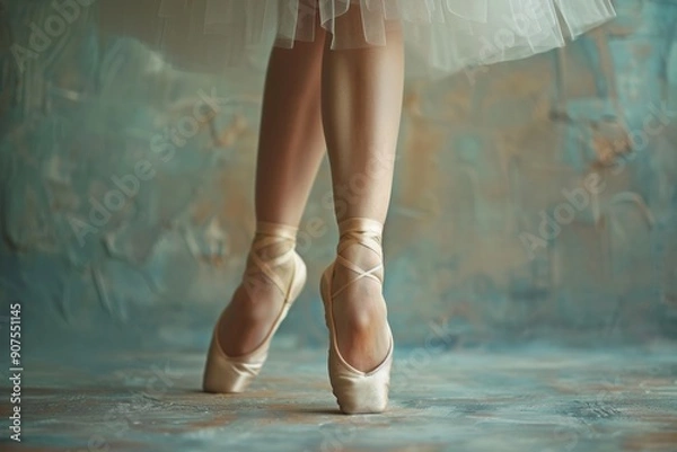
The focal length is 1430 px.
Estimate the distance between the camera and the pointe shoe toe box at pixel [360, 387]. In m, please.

1.82 m

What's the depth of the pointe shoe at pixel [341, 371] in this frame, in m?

1.82 m

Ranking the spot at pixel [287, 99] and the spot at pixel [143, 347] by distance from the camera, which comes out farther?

the spot at pixel [143, 347]

